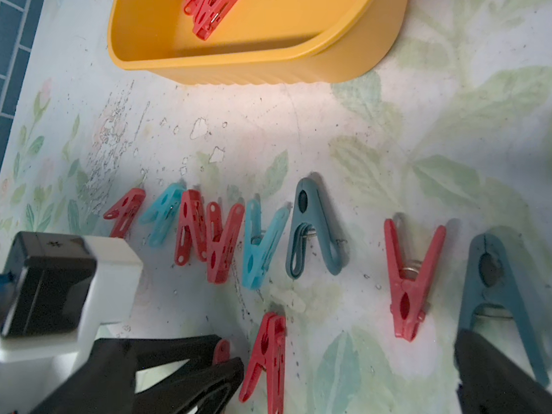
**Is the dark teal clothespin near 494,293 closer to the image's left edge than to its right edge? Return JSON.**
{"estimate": "no"}

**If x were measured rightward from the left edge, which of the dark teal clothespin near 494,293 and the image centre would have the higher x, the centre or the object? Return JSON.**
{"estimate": "the object"}

